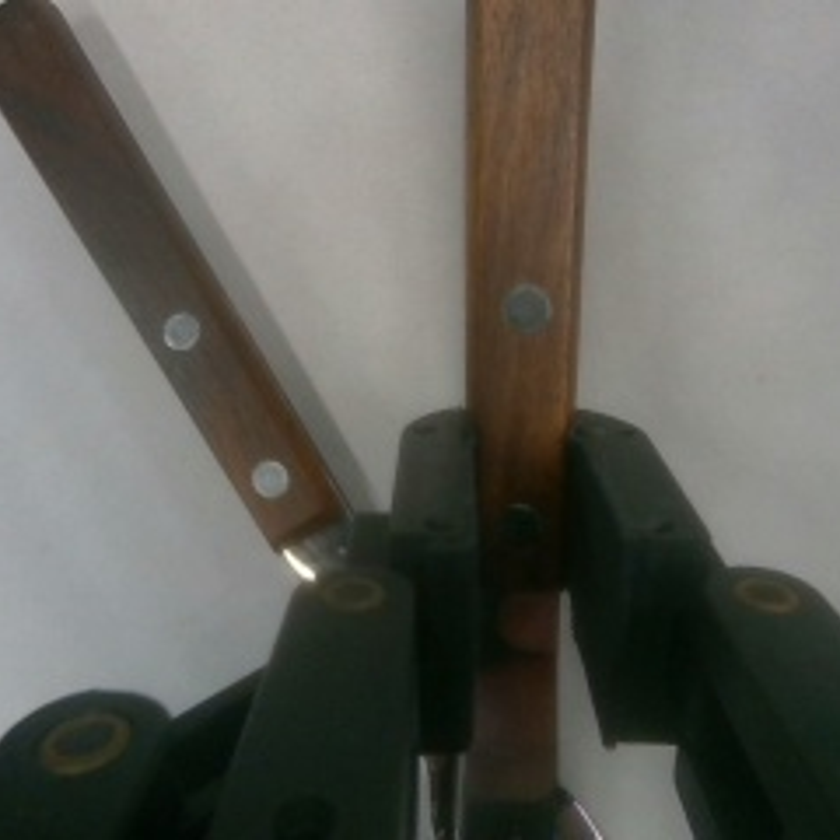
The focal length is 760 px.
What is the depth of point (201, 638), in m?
0.129
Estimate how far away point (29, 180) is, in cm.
13.1
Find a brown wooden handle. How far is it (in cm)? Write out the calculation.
Pixel: (22, 47)
Endpoints: (115, 295), (193, 249)
Apparent span = sqrt((193 - 115)^2 + (295 - 249)^2) = 91 px
Physical span ≈ 1.5 cm
Distance = focal length * physical span / apparent span = 760 * 1.5 / 91 = 12.5 cm
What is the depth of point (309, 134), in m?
0.126
